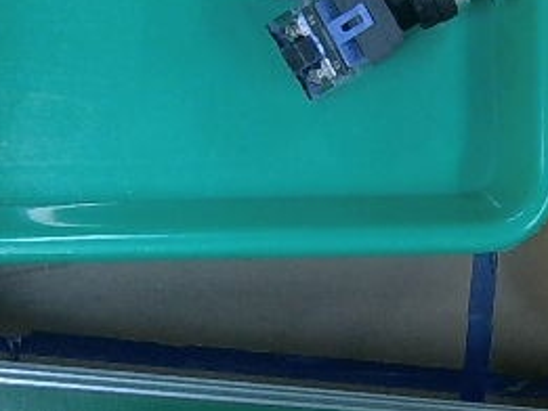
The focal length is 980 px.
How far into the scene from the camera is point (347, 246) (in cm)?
35.3

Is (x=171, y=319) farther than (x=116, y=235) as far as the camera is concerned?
Yes

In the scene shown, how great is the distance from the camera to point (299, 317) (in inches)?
14.92

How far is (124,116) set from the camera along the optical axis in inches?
14.83

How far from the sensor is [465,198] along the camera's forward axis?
1.209ft

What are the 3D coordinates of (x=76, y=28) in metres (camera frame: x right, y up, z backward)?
(-0.071, 0.064, -0.376)

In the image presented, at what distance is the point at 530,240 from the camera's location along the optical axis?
37.3cm

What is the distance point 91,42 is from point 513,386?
0.21 m

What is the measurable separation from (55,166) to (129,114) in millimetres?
34

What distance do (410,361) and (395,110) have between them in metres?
0.10

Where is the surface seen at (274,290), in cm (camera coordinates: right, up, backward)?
(0.0, -3.3, -37.9)

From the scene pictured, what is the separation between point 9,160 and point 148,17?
7.4cm

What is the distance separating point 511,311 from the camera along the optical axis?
1.229ft

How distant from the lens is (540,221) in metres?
0.35

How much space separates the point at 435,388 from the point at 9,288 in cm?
16.9

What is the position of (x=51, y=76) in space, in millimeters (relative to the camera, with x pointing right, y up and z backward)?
(-81, 47, -377)

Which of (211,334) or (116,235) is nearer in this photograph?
(116,235)

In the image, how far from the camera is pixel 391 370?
37.8 centimetres

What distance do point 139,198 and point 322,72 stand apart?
0.09 m

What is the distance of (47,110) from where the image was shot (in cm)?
37.8
